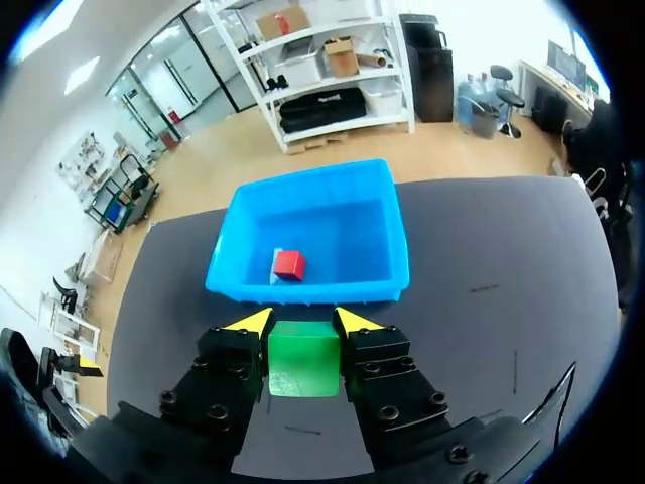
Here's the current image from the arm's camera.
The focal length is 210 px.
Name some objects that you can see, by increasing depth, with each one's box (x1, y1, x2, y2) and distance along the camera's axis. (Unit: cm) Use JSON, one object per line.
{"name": "red cube", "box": [274, 250, 306, 281], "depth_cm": 25.9}
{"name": "blue plastic bin", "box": [206, 159, 409, 305], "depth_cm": 30.4}
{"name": "white plastic container", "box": [276, 37, 325, 88], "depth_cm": 105.4}
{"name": "white metal shelf", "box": [262, 66, 401, 103], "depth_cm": 106.8}
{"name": "white plastic container", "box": [359, 77, 403, 117], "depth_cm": 125.8}
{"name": "white metal shelf", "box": [283, 109, 408, 143], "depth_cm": 143.3}
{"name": "black bag", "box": [280, 88, 367, 133], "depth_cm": 148.0}

